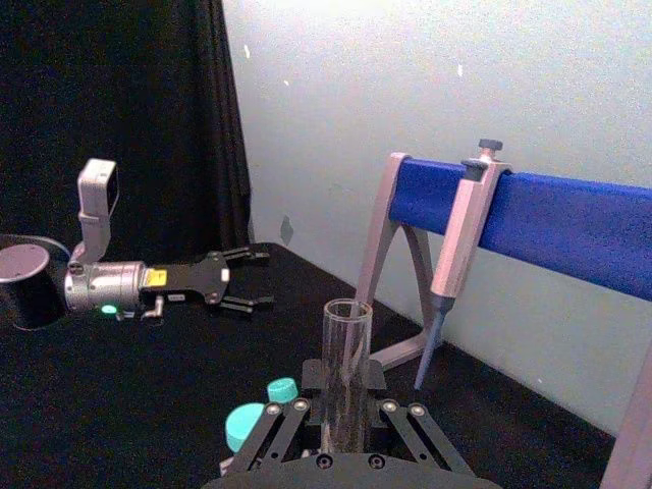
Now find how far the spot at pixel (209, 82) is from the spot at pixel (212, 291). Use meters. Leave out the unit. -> 0.718
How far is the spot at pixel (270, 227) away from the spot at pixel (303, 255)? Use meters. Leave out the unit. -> 0.162
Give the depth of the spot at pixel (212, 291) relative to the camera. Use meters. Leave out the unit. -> 0.455
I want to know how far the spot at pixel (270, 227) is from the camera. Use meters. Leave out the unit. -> 1.027
